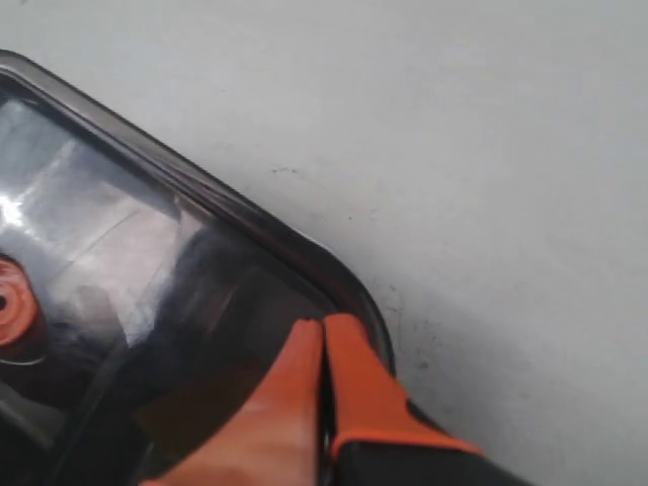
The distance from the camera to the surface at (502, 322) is 21.2 centimetres.
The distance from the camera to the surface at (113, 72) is 27.0 centimetres.
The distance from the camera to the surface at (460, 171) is 23.1 centimetres.
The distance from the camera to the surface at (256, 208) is 18.4 centimetres.
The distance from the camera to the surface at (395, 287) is 22.2 centimetres.
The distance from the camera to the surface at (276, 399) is 8.2 centimetres.
